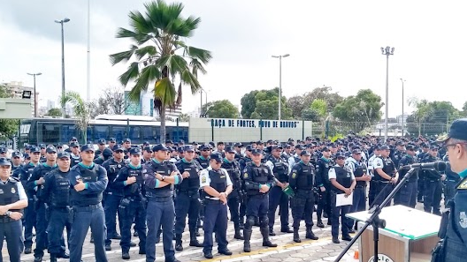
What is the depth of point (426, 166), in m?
3.090
